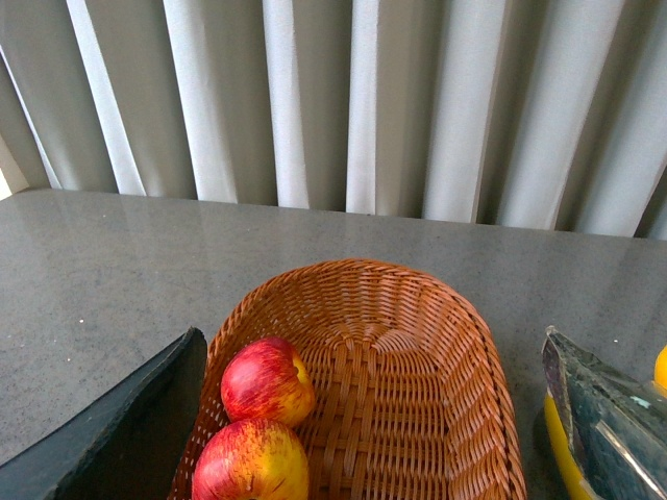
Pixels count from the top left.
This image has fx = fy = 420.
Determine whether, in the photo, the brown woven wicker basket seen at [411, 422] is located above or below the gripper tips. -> Below.
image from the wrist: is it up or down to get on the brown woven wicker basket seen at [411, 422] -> down
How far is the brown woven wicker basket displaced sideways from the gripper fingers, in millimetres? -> right 56
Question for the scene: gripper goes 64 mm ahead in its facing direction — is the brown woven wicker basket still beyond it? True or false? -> True.
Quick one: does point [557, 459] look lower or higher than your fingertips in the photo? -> Lower.
